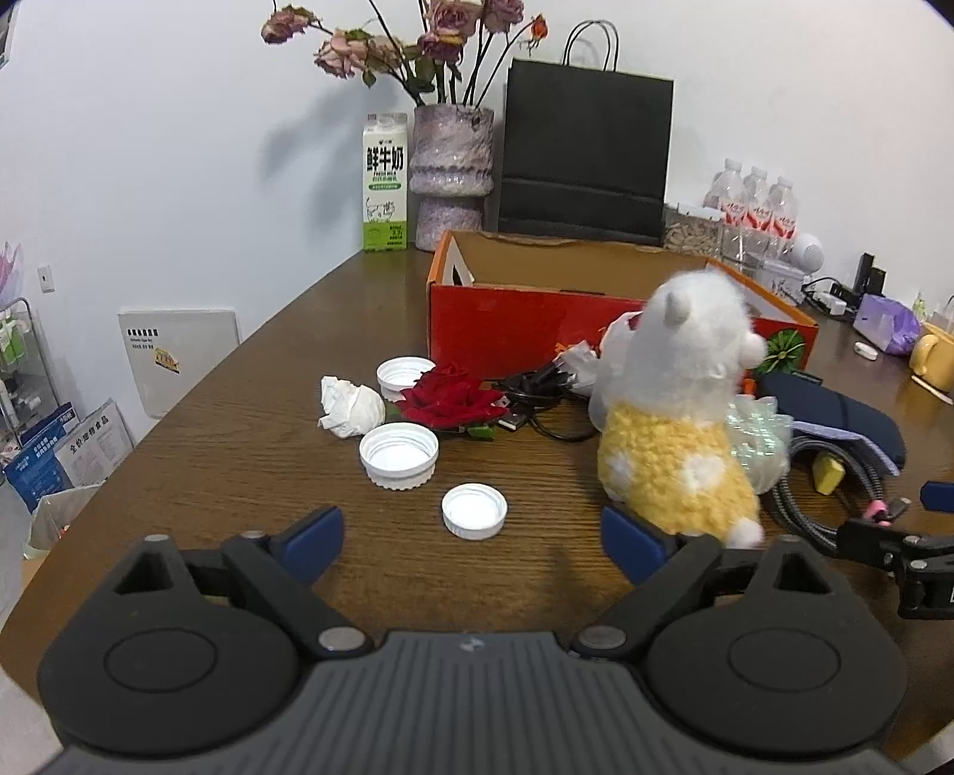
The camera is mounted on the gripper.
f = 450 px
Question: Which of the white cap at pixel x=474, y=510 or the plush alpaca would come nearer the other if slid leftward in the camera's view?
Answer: the plush alpaca

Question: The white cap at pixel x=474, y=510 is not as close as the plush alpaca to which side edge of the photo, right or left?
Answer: right

